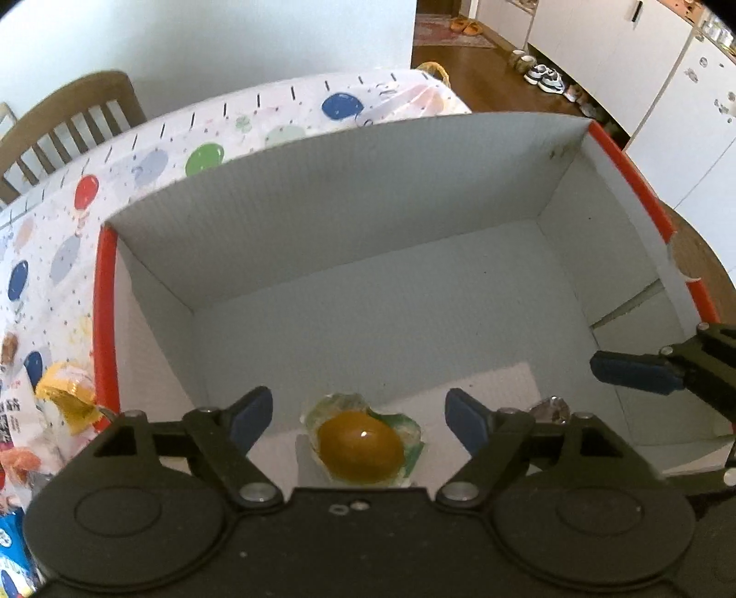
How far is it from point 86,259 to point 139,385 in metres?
0.21

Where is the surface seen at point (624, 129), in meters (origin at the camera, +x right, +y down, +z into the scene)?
(1.324, -0.925, 1.156)

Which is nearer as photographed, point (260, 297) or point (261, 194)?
point (261, 194)

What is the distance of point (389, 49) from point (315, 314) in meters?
1.03

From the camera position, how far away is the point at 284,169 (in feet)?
0.45

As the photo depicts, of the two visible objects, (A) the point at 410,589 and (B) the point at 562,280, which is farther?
(B) the point at 562,280

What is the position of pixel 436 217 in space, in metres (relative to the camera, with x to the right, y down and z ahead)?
(0.047, -0.060, 0.206)

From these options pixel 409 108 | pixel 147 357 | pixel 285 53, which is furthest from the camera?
pixel 285 53

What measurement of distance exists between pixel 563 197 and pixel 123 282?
0.867ft

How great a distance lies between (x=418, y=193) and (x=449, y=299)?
7.1cm

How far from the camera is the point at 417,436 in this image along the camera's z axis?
0.17m

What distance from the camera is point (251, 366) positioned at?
0.650 feet

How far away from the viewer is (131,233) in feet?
0.43

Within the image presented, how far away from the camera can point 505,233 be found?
0.23 metres

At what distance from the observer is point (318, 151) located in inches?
5.38

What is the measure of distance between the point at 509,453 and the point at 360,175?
136 millimetres

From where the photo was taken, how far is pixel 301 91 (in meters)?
0.30

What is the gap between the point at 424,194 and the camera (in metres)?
0.18

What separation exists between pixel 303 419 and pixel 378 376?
0.05m

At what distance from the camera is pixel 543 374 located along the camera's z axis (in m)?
0.20

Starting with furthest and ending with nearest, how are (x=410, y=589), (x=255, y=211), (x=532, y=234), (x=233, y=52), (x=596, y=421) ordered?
(x=233, y=52) > (x=532, y=234) > (x=255, y=211) > (x=596, y=421) > (x=410, y=589)

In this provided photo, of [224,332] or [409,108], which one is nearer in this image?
[224,332]

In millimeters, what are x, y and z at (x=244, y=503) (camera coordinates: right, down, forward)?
(-22, 36, 55)
